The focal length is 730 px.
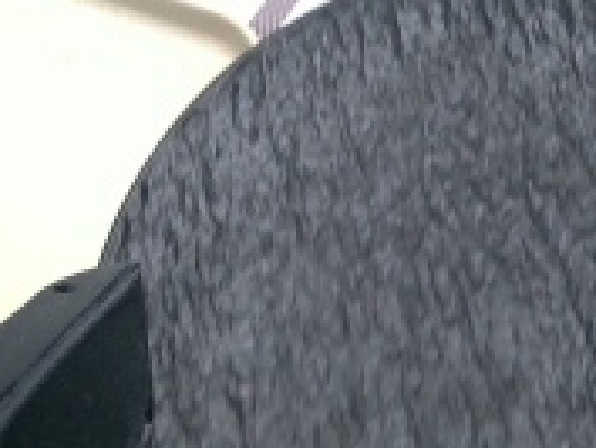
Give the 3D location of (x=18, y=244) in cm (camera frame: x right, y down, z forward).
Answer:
(-8.2, 0.6, 22.9)

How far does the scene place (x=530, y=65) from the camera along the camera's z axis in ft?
0.64

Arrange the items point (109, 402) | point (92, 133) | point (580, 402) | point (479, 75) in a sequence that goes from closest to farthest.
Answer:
point (109, 402) < point (580, 402) < point (479, 75) < point (92, 133)

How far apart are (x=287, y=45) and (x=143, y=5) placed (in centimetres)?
7.1

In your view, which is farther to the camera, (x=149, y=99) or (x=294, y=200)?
(x=149, y=99)

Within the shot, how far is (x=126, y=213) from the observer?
19.6 centimetres

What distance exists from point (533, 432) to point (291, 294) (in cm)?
6.6

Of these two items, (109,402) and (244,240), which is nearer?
(109,402)

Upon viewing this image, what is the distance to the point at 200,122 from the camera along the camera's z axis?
0.671 feet

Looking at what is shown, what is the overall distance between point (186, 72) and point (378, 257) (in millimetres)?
100

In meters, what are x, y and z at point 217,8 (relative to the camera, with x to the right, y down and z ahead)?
(-0.025, -0.068, 0.240)

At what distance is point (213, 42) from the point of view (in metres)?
0.24

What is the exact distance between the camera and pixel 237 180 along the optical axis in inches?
7.76

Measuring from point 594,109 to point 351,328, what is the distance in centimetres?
8.6

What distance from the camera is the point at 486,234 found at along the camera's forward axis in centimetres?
18.0

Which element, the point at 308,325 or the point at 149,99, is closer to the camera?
the point at 308,325

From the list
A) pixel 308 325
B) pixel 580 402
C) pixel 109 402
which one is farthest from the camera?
pixel 308 325

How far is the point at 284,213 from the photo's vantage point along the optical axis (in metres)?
0.19

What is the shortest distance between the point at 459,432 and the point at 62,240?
0.430 feet

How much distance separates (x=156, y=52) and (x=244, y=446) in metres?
0.14

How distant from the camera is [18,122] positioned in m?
0.25

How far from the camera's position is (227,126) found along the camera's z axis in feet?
0.67

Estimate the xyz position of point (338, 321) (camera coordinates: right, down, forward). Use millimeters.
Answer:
(10, 24, 177)
